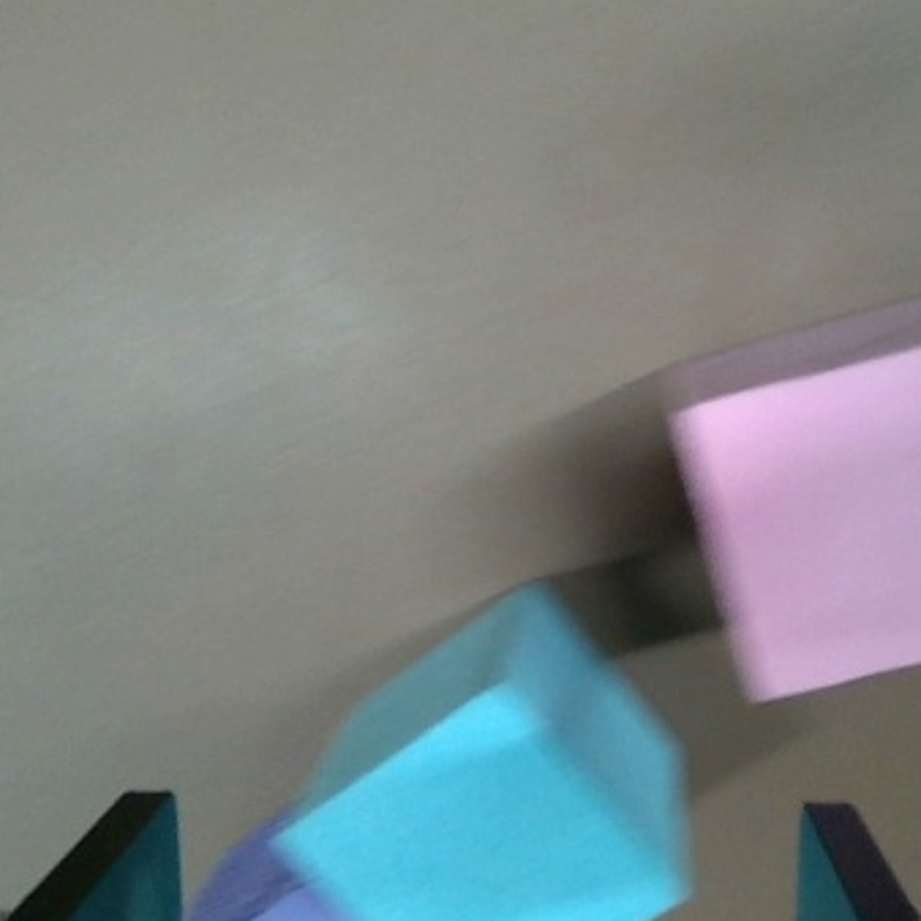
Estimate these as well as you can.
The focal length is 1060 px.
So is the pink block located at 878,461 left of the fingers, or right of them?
right
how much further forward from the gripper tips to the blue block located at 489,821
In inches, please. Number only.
1.8
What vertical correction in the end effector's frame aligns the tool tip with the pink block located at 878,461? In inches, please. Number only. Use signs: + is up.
2.3
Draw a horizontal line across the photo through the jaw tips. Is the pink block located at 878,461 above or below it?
above
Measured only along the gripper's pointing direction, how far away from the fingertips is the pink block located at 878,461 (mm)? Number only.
32
